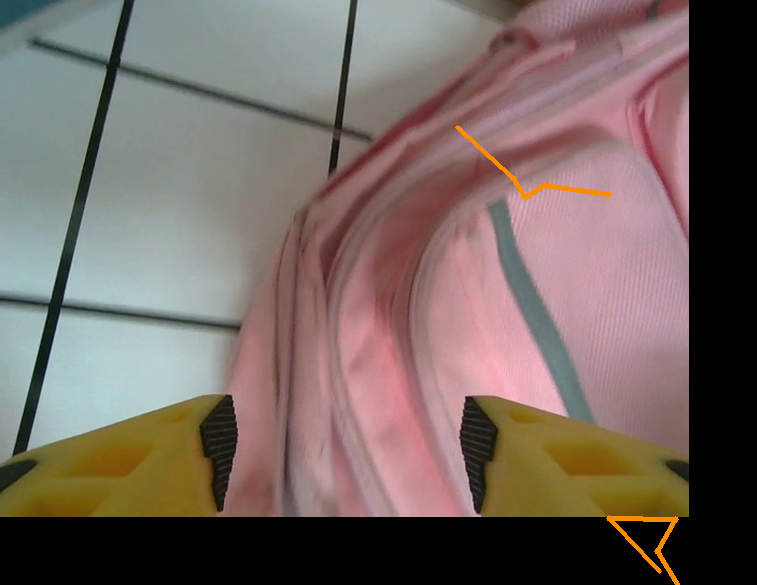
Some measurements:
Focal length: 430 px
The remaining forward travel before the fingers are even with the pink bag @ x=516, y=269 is 7.0cm.
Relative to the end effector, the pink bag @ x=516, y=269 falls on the right.
